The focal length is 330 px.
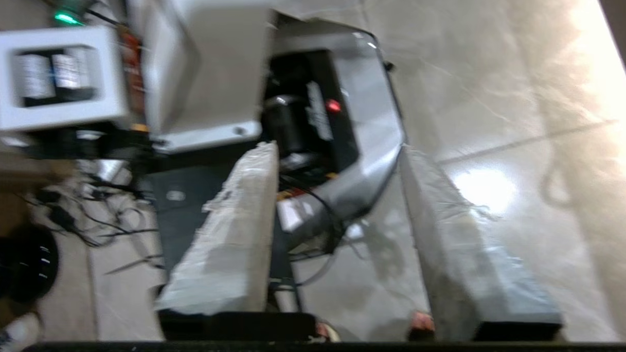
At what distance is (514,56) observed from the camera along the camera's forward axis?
2.634 feet

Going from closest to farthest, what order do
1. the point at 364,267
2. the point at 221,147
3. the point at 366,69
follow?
1. the point at 221,147
2. the point at 366,69
3. the point at 364,267

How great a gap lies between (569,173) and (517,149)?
118 mm

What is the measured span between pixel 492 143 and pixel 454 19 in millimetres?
331

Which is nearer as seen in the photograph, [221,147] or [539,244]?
[221,147]

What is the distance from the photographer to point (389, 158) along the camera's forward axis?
2.137ft

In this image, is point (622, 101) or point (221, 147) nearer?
point (221, 147)

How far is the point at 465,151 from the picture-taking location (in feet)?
2.695

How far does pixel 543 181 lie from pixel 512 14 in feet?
1.356

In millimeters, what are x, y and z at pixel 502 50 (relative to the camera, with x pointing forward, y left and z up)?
(812, -466, 309)

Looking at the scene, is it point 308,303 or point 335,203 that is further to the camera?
point 308,303

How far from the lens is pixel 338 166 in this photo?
0.676 metres

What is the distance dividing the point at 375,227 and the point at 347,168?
27.4 centimetres

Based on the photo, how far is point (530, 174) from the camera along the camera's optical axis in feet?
2.531

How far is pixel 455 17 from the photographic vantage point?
842mm

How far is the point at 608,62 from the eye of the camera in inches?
29.15

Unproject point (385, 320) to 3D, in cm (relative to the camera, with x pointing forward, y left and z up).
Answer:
(84.9, -18.3, -37.0)

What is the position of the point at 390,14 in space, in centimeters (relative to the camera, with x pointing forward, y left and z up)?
(90.2, -21.1, 43.9)

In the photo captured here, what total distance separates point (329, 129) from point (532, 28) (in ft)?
1.862

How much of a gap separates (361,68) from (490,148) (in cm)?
38.8

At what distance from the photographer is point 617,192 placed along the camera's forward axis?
0.715 meters

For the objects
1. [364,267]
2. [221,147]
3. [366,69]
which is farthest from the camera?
[364,267]

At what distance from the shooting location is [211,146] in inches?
16.01
